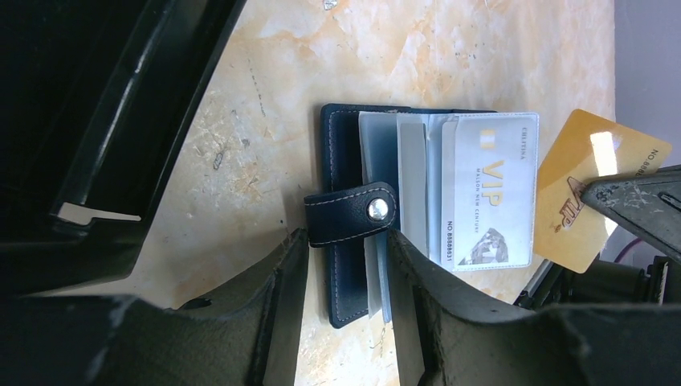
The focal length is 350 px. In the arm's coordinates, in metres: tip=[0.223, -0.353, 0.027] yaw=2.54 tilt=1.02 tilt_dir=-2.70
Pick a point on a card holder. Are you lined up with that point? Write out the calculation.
Card holder: at (336, 221)
Going straight down, the gripper lands at: (346, 238)
Error right in the picture ≈ -0.007 m
Error up in the picture ≈ 0.009 m
Picture right, in the arm's axes = (cos(yaw), sin(yaw)) = (cos(2.54), sin(2.54)) = (-0.824, 0.566)
Picture up, in the arm's axes = (-sin(yaw), cos(yaw)) = (-0.566, -0.824)
Move = error right × picture right + error up × picture up = -0.007 × (-0.824, 0.566) + 0.009 × (-0.566, -0.824) = (0.001, -0.011) m
Target = tip + move = (0.223, -0.353) + (0.001, -0.011) = (0.224, -0.364) m
Distance to move = √(0.001² + (-0.011)²) = 0.011 m
Lined up (within 0.02 m)? 0.011 < 0.02, so yes
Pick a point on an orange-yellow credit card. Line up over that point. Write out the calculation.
Orange-yellow credit card: at (599, 149)
Going straight down, the gripper lands at: (346, 238)
Error right in the picture ≈ 0.136 m
Error up in the picture ≈ 0.042 m
Picture right, in the arm's axes = (cos(yaw), sin(yaw)) = (cos(2.54), sin(2.54)) = (-0.824, 0.566)
Picture up, in the arm's axes = (-sin(yaw), cos(yaw)) = (-0.566, -0.824)
Move = error right × picture right + error up × picture up = 0.136 × (-0.824, 0.566) + 0.042 × (-0.566, -0.824) = (-0.136, 0.042) m
Target = tip + move = (0.223, -0.353) + (-0.136, 0.042) = (0.087, -0.311) m
Distance to move = √((-0.136)² + 0.042²) = 0.142 m
Lined up before the move (within 0.02 m)? 0.142 ≥ 0.02, so no
